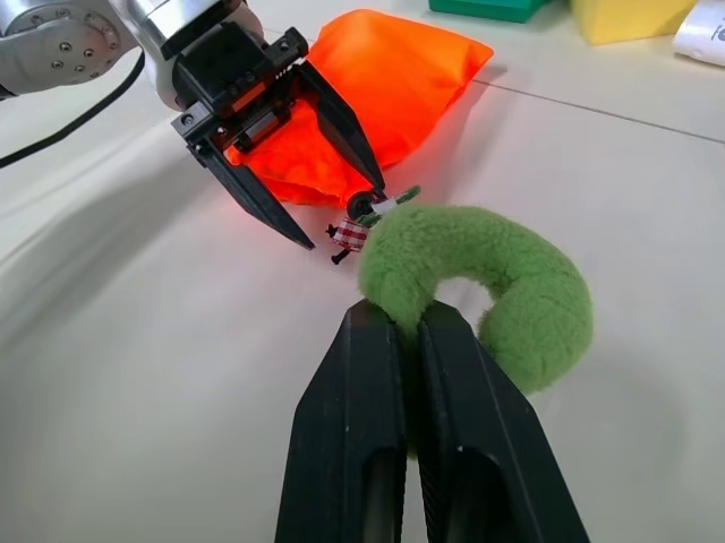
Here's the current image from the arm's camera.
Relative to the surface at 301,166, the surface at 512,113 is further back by 5 cm.
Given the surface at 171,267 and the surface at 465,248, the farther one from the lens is the surface at 171,267.
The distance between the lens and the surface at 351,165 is 23 cm.
